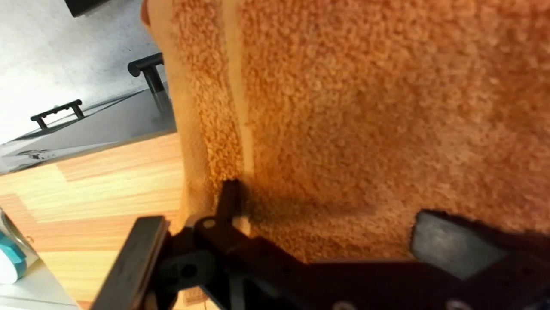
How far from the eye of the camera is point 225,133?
129 mm

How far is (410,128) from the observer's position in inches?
4.25

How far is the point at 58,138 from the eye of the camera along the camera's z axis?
0.828 ft

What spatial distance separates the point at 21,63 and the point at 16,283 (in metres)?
0.871

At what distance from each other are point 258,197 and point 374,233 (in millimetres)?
50

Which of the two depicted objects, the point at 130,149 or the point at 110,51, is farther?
the point at 110,51

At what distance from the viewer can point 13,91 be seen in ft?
3.568

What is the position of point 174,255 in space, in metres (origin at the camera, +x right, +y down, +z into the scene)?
(-0.031, 0.031, 0.098)

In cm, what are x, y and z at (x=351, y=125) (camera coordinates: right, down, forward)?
(2.8, -1.1, 11.3)

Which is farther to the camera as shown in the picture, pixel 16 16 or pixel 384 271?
pixel 16 16

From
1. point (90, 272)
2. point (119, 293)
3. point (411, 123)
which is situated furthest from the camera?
point (90, 272)

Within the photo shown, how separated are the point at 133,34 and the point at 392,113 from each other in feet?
2.867

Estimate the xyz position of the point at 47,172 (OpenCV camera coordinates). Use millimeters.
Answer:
(-158, 12, 220)

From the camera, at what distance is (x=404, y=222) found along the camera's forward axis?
0.123 metres

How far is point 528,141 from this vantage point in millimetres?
99

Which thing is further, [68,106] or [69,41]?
[69,41]

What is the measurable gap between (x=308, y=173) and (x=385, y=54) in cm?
5.0

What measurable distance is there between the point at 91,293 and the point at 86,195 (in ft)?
0.418

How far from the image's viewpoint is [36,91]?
105.2cm

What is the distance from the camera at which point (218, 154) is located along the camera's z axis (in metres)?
0.134

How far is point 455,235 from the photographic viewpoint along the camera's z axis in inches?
4.36

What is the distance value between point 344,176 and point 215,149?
0.180 feet

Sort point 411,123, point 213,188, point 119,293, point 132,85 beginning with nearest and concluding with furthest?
point 119,293 → point 411,123 → point 213,188 → point 132,85
